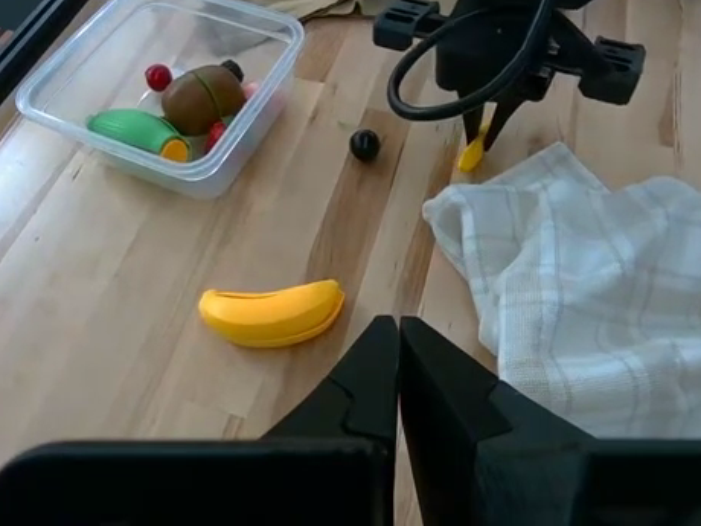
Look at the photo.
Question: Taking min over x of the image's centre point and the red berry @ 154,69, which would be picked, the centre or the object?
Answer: The object

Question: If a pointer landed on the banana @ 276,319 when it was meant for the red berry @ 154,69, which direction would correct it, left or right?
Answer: Left

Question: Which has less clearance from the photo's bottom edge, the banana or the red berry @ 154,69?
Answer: The banana

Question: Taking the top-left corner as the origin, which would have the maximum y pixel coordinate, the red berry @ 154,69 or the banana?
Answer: The banana

